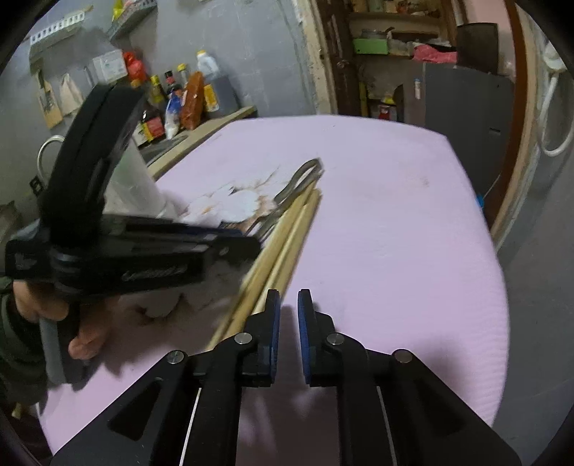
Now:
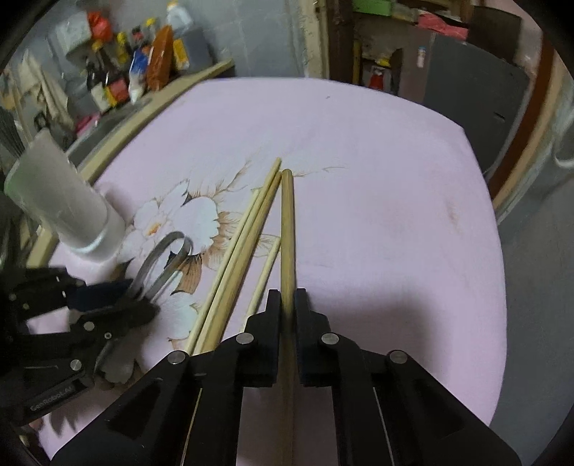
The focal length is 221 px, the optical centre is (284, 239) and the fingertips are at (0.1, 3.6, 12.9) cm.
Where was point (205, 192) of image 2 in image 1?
[247, 186]
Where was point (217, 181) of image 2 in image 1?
[256, 179]
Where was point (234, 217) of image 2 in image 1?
[270, 198]
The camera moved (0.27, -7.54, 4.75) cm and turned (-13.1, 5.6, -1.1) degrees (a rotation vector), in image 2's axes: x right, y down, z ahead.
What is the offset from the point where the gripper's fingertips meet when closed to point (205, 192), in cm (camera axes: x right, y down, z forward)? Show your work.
In image 1: (247, 186)
Lens distortion: small
Corrected for the turn = (247, 186) rotated by (13.1, -5.6, 1.1) degrees = (222, 125)
Parallax in y = 125 - 192 = -67 px
Pixels from centre = 125 - 239 = -114 px
Depth = (focal length × move down - pixels from centre × move ahead) / parallax = (221 × (-7.54) - (-114) × 4.75) / (-67) = (-1666.34 - (-541.5)) / (-67) = -1124.84 / (-67) = 16.8 cm
Right of the camera ≈ -6.5 cm
Down from the camera ≈ -3.8 cm
Offset = (right, down, depth) - fingertips = (-6.5, -3.8, 16.8) - (0.1, 3.6, 12.9) = (-6.6, -7.4, 3.9) cm
Between the fingers? no
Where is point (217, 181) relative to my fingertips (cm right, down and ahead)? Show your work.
In image 1: (256, 179)
Lens distortion: small
Corrected for the turn = (256, 179) rotated by (13.1, -5.6, 1.1) degrees = (232, 117)
Parallax in y = 117 - 181 = -64 px
Pixels from centre = 117 - 239 = -122 px
Depth = (focal length × move down - pixels from centre × move ahead) / parallax = (221 × (-7.54) - (-122) × 4.75) / (-64) = (-1666.34 - (-579.5)) / (-64) = -1086.84 / (-64) = 17.0 cm
Right of the camera ≈ -5.4 cm
Down from the camera ≈ -4.7 cm
Offset = (right, down, depth) - fingertips = (-5.4, -4.7, 17.0) - (0.1, 3.6, 12.9) = (-5.5, -8.3, 4.1) cm
Between the fingers? no
